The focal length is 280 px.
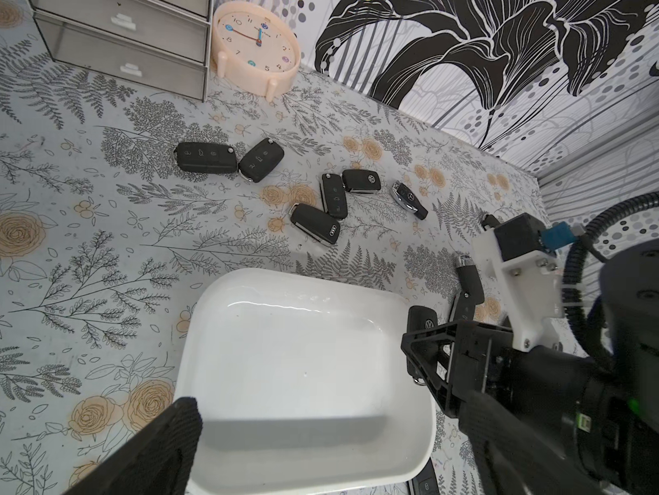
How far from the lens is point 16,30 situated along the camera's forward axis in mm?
294

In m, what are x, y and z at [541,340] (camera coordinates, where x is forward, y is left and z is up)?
(0.200, -0.152, -0.062)

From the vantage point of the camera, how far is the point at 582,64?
52.1cm

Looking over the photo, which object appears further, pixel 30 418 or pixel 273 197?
pixel 273 197

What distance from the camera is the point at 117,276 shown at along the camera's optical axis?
263 millimetres

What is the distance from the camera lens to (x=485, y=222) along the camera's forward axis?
1.778 ft

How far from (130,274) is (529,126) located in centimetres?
79.7

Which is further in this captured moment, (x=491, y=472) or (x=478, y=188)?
(x=478, y=188)

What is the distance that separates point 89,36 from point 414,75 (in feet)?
1.583

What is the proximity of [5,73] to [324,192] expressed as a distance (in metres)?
0.349

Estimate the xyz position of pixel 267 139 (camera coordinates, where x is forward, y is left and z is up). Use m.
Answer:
(0.375, 0.084, 0.136)

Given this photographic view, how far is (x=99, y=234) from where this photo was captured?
267 mm

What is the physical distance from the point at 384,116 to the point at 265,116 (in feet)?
0.779

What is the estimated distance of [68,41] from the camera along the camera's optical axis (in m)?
0.283

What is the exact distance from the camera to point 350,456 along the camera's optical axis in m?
0.283

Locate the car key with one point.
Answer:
(420,326)

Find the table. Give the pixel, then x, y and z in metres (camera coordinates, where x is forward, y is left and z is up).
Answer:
[55, 214], at (0.258, 0.256, 0.029)

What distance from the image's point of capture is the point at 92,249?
0.261 m
